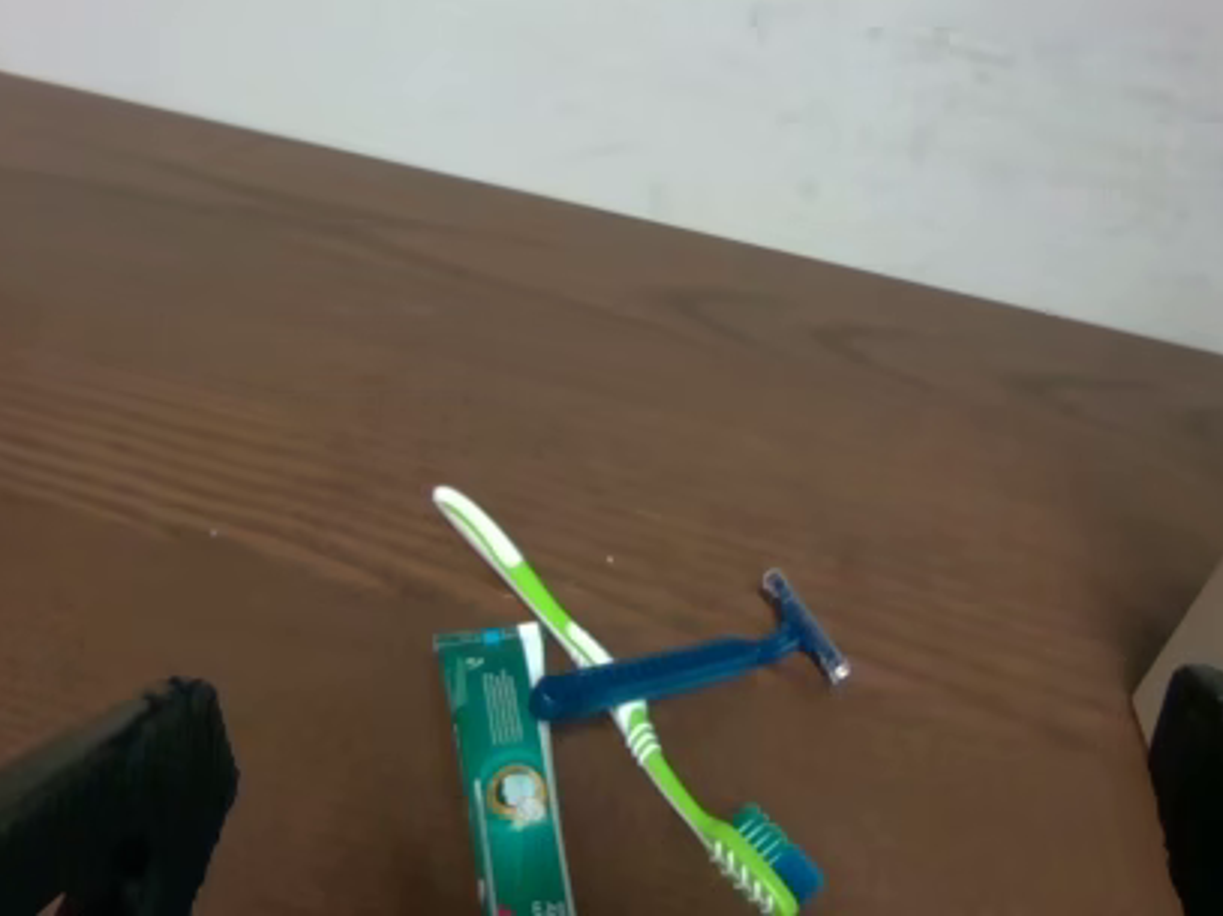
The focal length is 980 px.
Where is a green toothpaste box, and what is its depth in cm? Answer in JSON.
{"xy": [491, 659], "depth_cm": 29.4}
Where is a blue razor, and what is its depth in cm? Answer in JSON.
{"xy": [584, 692], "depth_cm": 28.6}
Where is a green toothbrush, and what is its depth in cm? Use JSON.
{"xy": [743, 842], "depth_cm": 26.0}
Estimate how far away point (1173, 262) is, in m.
0.59
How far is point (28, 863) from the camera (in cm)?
6.6
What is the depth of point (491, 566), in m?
0.34
